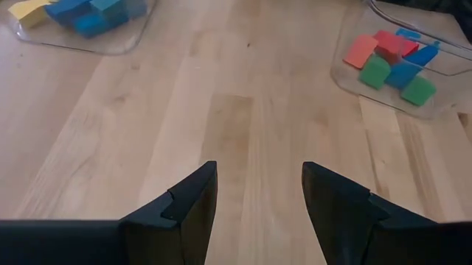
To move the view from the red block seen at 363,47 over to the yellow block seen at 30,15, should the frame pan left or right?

Left.

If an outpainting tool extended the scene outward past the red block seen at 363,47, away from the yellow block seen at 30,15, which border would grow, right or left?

Right.

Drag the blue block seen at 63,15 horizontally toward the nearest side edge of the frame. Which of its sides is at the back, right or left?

Right.

